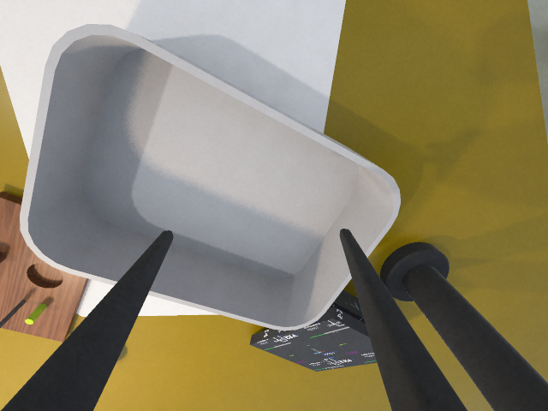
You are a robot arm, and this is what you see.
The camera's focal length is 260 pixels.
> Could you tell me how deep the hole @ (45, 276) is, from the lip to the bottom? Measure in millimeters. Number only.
9
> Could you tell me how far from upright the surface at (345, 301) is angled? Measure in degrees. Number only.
0
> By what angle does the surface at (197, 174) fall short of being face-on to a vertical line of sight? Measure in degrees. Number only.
0
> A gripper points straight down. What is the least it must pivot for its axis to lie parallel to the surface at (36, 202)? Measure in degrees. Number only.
0
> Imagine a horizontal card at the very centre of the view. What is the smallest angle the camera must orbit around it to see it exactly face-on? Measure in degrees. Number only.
26
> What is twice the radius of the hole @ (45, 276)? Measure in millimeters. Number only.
37
